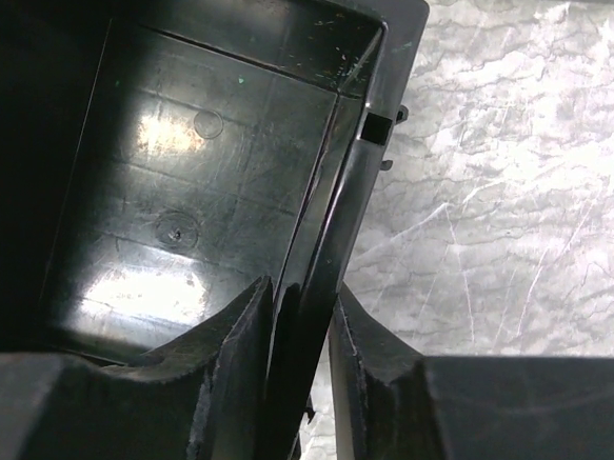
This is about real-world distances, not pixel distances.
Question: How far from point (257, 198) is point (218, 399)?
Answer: 11.8 cm

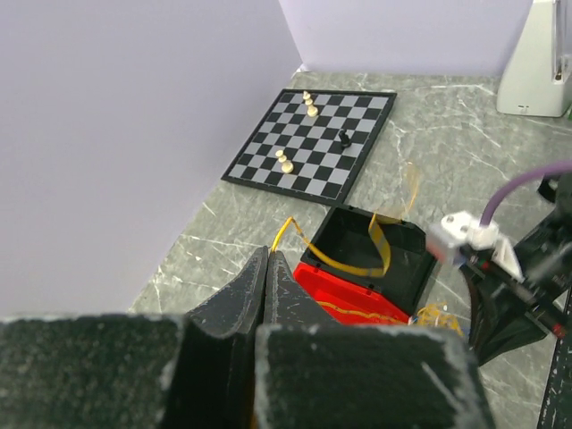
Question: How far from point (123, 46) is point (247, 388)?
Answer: 70.3 cm

